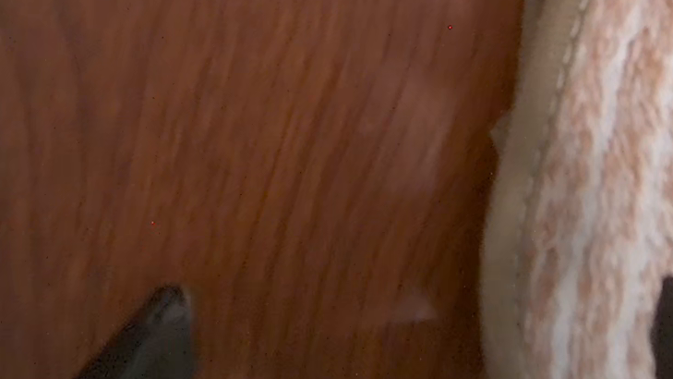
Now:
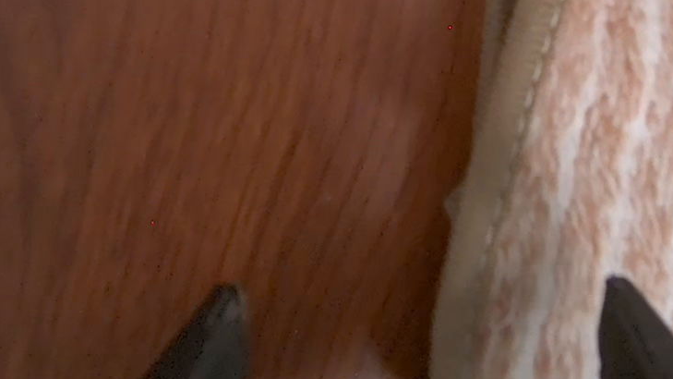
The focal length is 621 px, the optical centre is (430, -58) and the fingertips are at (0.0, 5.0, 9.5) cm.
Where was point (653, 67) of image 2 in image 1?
out of view
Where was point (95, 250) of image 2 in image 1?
[148, 171]
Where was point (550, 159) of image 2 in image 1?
[594, 89]
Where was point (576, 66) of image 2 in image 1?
out of view
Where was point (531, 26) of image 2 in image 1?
out of view
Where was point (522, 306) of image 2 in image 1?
[567, 229]
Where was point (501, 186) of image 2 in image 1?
[548, 112]
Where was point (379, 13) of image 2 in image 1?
out of view
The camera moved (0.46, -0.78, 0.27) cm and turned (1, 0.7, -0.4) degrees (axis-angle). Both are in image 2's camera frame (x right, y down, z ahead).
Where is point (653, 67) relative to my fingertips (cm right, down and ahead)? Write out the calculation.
Same point in image 1: out of view, so can't triangulate
Depth ≈ 10.3 cm
Right of the camera ≈ 3.7 cm
Down from the camera ≈ 1.9 cm
Offset = (right, down, depth) − fingertips = (3.7, 1.9, 10.3) − (0.0, 5.0, 9.5) = (3.7, -3.1, 0.8) cm
Would the fingertips close on that exact spot? no
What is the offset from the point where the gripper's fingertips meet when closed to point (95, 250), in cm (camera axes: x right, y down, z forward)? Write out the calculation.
Same point in image 1: (148, 171)
Lens distortion: small
Without the rotation = (148, 171) rotated by (-1, -0.7, 0.4) degrees = (135, 183)
Disparity in y = 183 − 250 = -67 px
Pixels from centre = 183 − (-58) = 241 px
Depth = (focal length × move down − pixels from centre × move ahead) ÷ disparity = (621 × (-0.78) − 241 × 0.27) ÷ (-67) = (-484.38 − 65.07) ÷ (-67) = -549.45 ÷ (-67) = 8.2 cm
Right of the camera ≈ -4.4 cm
Down from the camera ≈ 3.8 cm
Offset = (right, down, depth) − fingertips = (-4.4, 3.8, 8.2) − (0.0, 5.0, 9.5) = (-4.4, -1.2, -1.3) cm
Would the fingertips close on that exact spot? maybe
